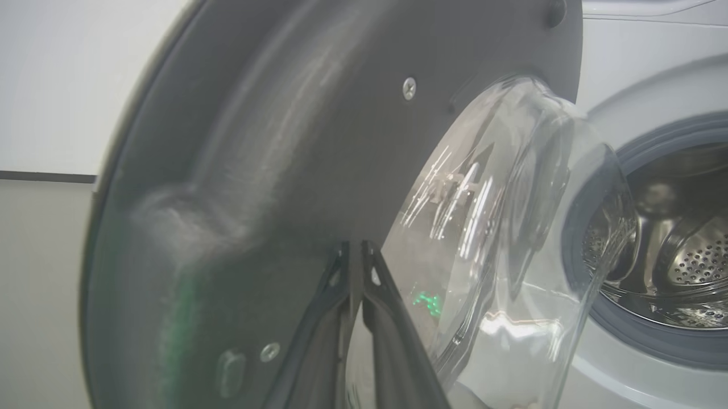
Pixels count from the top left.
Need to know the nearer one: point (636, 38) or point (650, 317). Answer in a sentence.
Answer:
Point (636, 38) sits closer.
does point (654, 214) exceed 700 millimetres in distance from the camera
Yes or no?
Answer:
No.
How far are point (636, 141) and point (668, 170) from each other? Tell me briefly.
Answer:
Around 51 millimetres, point to point.
